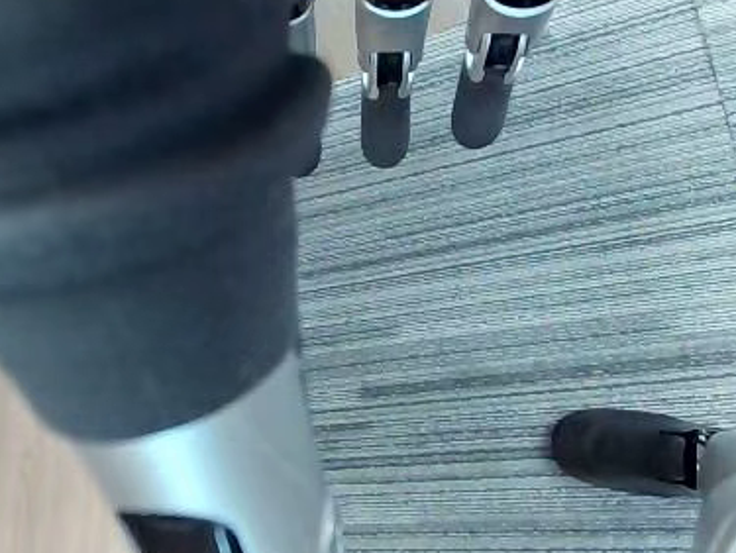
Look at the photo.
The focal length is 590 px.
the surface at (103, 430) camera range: 6.1 centimeters
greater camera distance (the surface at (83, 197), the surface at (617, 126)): The surface at (617, 126)
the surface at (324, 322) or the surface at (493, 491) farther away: The surface at (324, 322)
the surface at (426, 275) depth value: 62.7 centimeters
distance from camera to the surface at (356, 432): 61.0 centimeters
